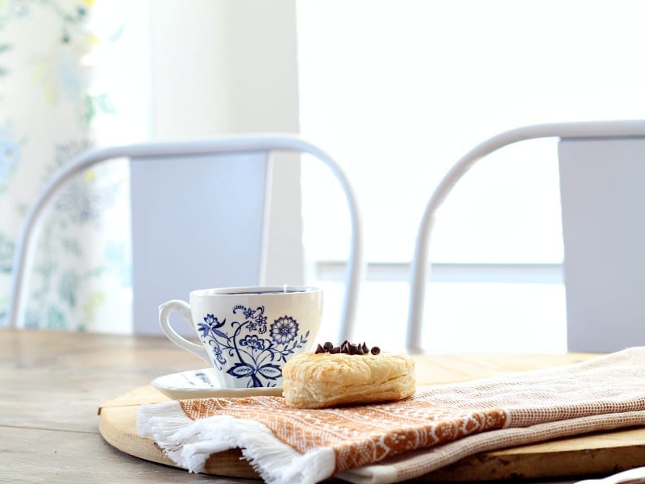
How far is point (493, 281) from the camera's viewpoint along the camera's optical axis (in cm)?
228

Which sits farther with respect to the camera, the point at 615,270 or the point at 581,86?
the point at 581,86

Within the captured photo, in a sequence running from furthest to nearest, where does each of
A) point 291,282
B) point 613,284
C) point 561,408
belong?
1. point 291,282
2. point 613,284
3. point 561,408

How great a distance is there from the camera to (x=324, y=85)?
2.53m

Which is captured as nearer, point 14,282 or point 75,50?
point 14,282

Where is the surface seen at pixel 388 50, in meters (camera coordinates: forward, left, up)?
(2.40, -0.19, 0.55)

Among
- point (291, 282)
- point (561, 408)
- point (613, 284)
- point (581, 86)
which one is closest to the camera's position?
point (561, 408)

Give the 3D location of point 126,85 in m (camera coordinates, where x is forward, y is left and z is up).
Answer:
(2.42, 0.57, 0.45)

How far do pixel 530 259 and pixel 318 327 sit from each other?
5.60ft

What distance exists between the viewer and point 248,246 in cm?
126

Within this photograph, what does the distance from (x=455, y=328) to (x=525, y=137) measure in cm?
132

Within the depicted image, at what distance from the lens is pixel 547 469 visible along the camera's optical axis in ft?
1.30

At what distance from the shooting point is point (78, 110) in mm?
2330

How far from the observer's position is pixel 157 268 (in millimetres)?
1310

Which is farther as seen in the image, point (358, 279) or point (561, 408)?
point (358, 279)

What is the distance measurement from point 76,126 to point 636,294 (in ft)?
5.75

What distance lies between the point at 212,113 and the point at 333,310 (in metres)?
0.74

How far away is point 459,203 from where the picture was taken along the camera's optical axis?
2.27 m

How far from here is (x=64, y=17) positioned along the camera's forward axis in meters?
2.29

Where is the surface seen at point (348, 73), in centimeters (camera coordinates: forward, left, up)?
(247, -8, 50)

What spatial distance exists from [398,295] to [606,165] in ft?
4.71

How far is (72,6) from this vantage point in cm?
229

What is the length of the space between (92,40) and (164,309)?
6.23 feet
